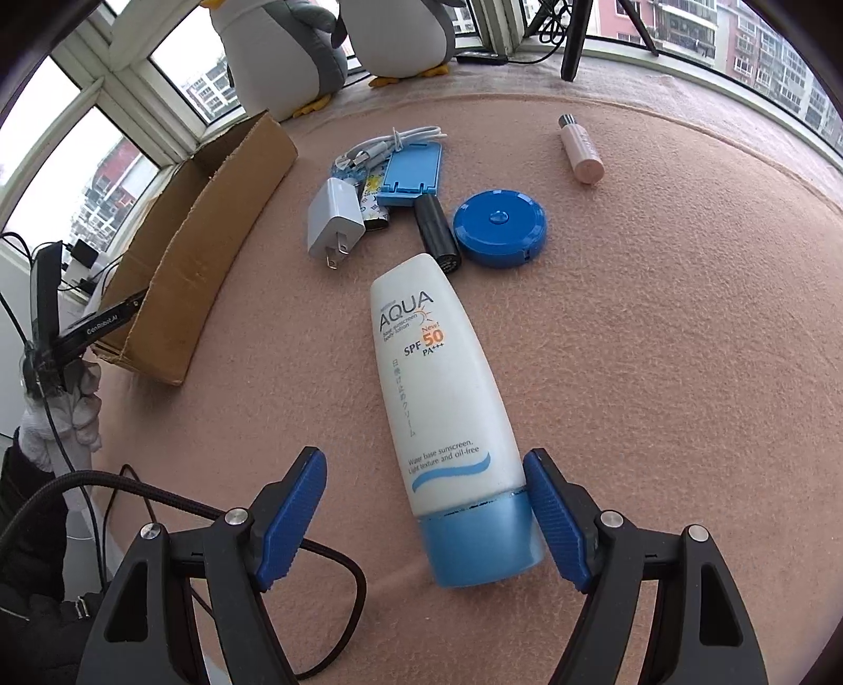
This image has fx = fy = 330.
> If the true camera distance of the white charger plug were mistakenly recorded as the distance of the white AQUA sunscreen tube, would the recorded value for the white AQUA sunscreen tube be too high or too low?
Too high.
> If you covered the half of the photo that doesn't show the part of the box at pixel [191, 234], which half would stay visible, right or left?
Left.
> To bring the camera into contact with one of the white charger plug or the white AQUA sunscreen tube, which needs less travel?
The white AQUA sunscreen tube.
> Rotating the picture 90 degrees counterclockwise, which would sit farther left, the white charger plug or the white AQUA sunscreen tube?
The white charger plug.
